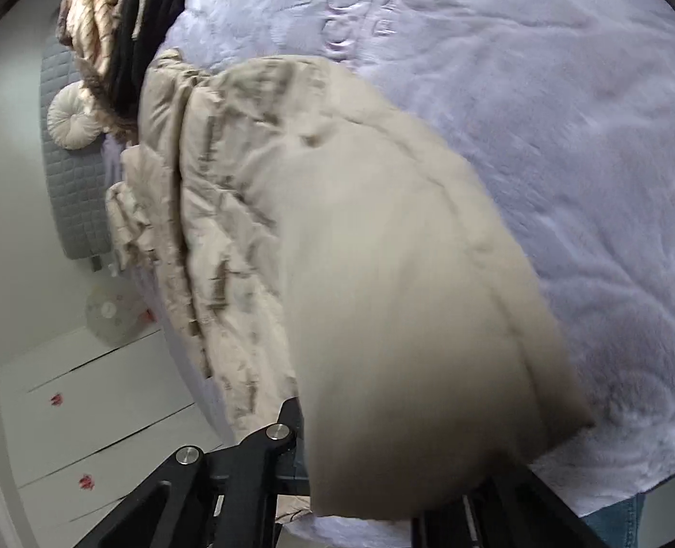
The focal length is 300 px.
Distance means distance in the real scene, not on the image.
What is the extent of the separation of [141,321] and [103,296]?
16.28 inches

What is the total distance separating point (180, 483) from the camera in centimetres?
5.2

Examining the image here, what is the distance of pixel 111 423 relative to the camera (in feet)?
4.678

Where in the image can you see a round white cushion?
(70, 117)

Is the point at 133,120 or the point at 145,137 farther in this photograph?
the point at 133,120

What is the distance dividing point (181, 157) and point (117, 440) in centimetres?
216.1

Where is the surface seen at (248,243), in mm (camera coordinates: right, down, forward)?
(-54, -19, 174)

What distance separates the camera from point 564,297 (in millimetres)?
65

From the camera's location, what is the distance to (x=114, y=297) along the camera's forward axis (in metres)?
1.825

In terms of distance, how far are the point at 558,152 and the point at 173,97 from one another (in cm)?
31.7

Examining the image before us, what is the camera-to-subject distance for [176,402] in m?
1.764

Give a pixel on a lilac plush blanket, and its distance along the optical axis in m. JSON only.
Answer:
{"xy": [564, 141], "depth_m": 0.052}

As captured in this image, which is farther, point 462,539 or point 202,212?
point 202,212

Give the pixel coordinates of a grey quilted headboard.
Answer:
[75, 189]

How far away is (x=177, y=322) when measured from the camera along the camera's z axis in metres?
0.521

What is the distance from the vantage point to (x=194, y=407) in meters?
1.794

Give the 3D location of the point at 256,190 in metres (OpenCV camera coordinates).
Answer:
(-0.045, -0.047, 0.156)

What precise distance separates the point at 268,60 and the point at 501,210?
133 millimetres

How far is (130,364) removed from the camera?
182.0 cm
